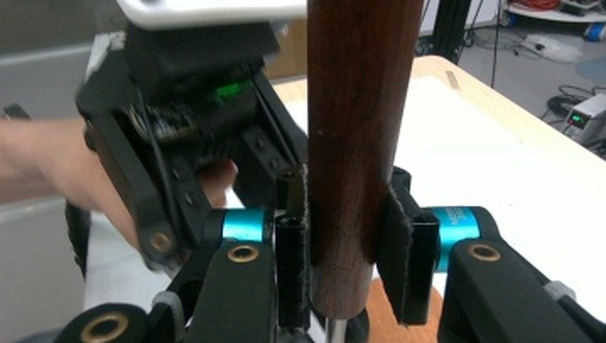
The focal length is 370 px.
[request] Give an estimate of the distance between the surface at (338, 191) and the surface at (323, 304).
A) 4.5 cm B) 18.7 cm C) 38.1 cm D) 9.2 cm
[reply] A
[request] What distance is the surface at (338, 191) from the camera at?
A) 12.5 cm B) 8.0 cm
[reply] B
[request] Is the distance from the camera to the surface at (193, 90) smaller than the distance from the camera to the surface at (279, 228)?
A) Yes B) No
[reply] B
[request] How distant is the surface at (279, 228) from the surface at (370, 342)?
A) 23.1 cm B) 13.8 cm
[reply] A
